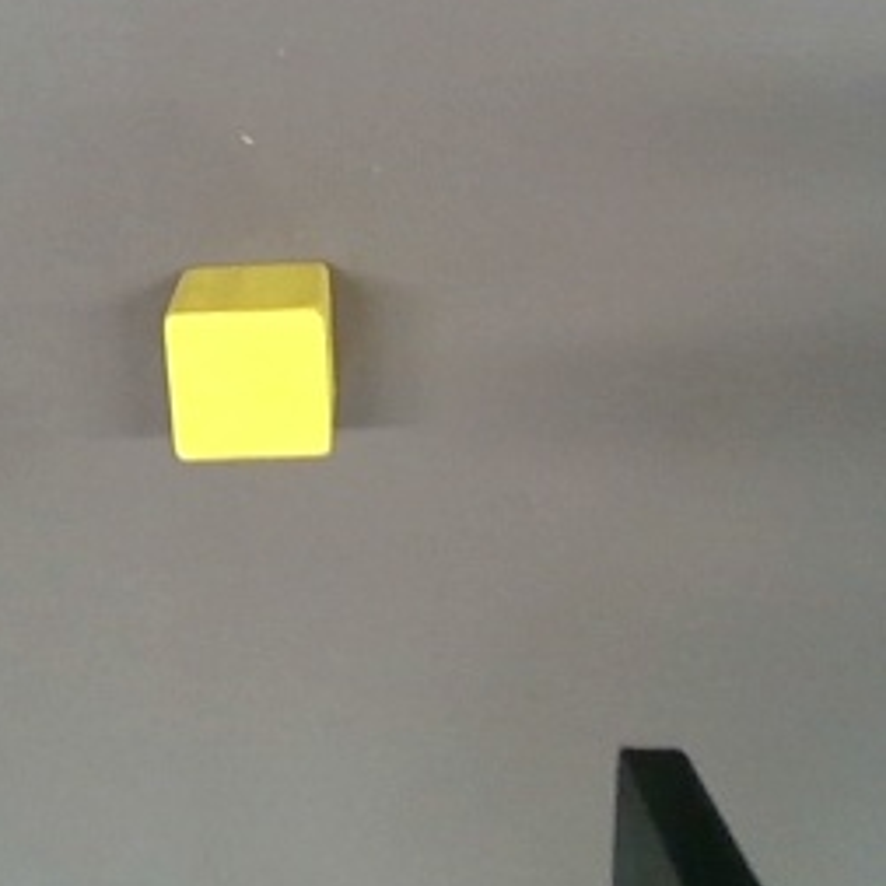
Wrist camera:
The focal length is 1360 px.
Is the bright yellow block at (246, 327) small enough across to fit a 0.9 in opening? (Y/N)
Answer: N.
